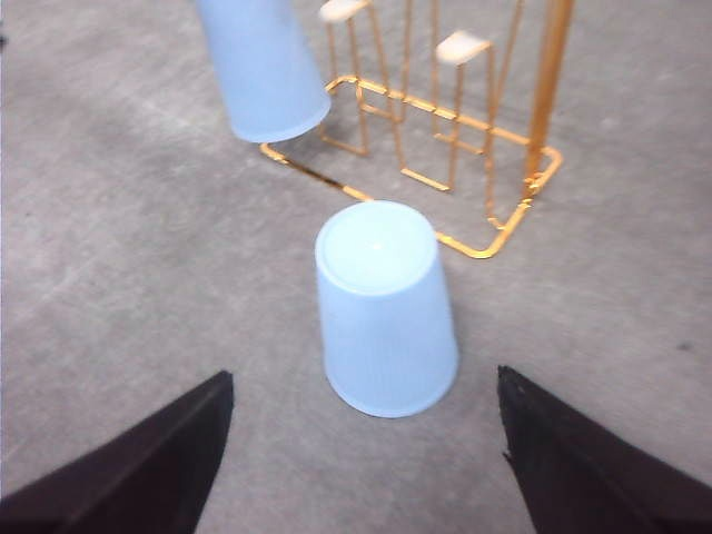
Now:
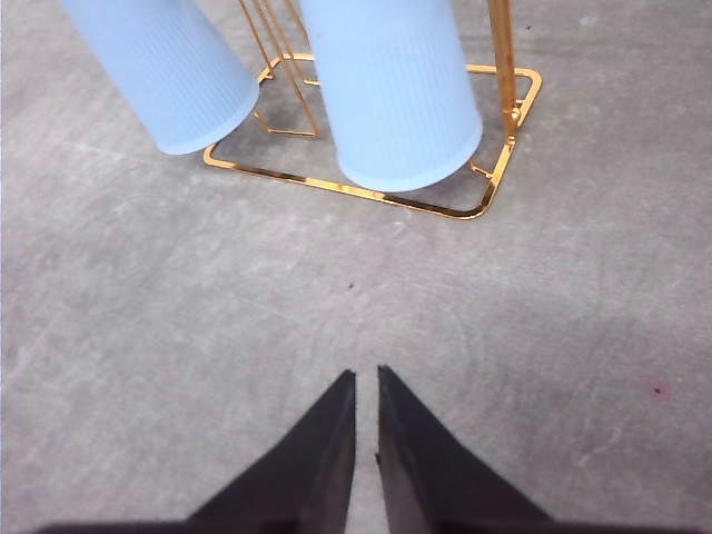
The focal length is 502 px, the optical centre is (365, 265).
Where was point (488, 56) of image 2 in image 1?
[522, 128]
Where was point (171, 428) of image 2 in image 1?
[197, 366]
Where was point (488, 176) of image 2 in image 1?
[501, 228]
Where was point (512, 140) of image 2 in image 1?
[526, 204]
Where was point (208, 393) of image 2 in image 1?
[234, 344]
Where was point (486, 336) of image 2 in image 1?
[473, 354]
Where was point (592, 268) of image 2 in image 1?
[567, 322]
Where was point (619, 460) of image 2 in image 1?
hidden
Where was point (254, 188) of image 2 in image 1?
[301, 184]
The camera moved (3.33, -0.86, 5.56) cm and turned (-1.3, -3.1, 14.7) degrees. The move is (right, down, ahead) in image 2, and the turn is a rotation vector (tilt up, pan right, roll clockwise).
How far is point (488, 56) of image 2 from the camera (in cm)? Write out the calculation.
Match in image 1: (522, 128)
Lens distortion: small
With the camera's turn undone = (522, 128) rotated by (1.3, 3.1, -14.7) degrees = (511, 74)
Disparity in x = 511 - 488 = 23 px
Pixels from centre = 511 - 365 = 146 px
Depth = (focal length × move right - pixels from centre × move ahead) / disparity = (502 × 3.33 - 146 × 5.56) / 23 = (1671.66 - 811.76) / 23 = 859.9 / 23 = 37.4 cm
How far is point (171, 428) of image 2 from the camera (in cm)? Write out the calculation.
Match in image 1: (197, 366)
Lens distortion: small
With the camera's turn undone = (197, 366) rotated by (1.3, 3.1, -14.7) degrees = (256, 388)
Disparity in x = 256 - 171 = 85 px
Pixels from centre = 256 - 365 = -109 px
Depth = (focal length × move right - pixels from centre × move ahead) / disparity = (502 × 3.33 - (-109) × 5.56) / 85 = (1671.66 - (-606.04)) / 85 = 2277.7 / 85 = 26.8 cm
